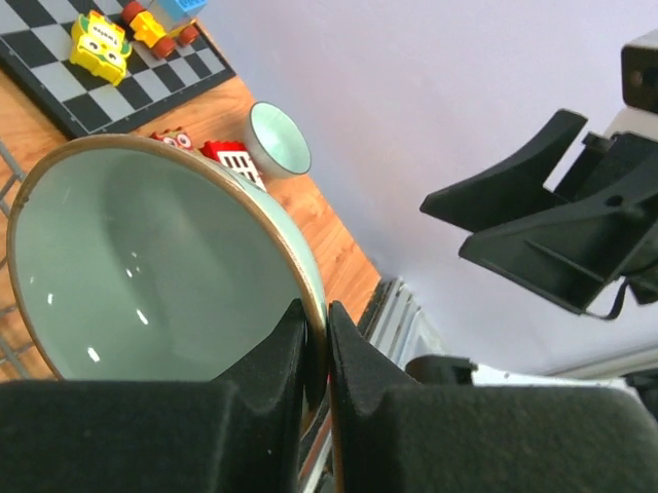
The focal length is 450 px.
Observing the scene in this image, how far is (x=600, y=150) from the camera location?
283 mm

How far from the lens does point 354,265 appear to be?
0.716 m

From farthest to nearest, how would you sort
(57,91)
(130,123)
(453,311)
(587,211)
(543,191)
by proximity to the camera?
(453,311) → (130,123) → (57,91) → (543,191) → (587,211)

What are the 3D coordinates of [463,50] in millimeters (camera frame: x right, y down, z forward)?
(189, -276, 630)

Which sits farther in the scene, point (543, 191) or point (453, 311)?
point (453, 311)

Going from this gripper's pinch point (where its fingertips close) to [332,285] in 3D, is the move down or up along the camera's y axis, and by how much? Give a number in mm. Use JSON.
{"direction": "down", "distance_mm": 36}

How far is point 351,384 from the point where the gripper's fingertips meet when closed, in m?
0.073

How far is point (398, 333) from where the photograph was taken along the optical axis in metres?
0.734

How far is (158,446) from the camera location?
3.1 cm

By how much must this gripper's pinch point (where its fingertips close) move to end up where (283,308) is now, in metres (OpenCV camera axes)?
(-0.012, 0.002, 0.007)

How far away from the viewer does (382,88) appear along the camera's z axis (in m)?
0.687

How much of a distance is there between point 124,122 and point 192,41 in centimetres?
21.9

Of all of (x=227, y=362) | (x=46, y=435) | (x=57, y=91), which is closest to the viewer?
(x=46, y=435)

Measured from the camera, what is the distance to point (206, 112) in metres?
0.587

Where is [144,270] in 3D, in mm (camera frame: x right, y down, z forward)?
(-75, 10, 179)

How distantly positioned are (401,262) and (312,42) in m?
0.401

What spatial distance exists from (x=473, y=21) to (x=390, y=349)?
48.8 cm

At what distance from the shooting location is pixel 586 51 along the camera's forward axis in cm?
58.5

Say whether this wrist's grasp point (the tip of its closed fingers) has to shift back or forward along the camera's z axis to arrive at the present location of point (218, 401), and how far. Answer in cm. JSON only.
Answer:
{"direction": "back", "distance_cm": 11.5}

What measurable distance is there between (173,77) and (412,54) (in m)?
0.342

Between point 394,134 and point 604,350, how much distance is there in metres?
0.513

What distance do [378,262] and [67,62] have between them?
57.6cm

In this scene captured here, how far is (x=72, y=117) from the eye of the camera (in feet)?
1.309

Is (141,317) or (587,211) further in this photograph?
(587,211)

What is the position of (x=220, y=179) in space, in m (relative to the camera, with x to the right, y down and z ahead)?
(-0.028, -0.017, 0.113)

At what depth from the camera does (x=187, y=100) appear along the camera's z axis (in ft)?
1.771

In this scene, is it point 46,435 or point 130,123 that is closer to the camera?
point 46,435
